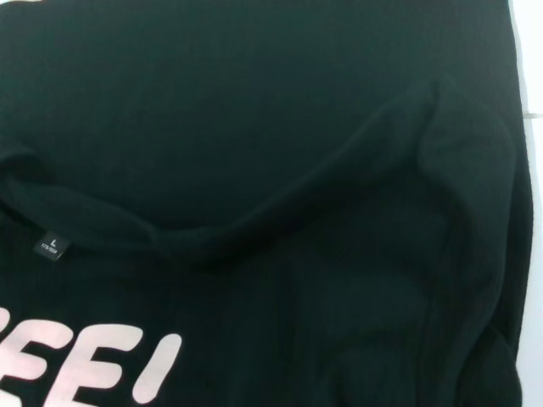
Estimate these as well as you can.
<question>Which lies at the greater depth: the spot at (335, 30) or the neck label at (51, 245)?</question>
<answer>the spot at (335, 30)</answer>
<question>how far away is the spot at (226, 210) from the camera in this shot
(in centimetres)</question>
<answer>29.0 centimetres</answer>
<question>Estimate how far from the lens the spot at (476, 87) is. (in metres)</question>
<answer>0.295 metres</answer>
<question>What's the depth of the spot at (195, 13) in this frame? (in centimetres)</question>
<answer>41.7 centimetres</answer>
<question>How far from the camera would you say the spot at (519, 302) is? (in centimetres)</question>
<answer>22.2 centimetres</answer>
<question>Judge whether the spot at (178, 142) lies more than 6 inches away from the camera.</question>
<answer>yes</answer>
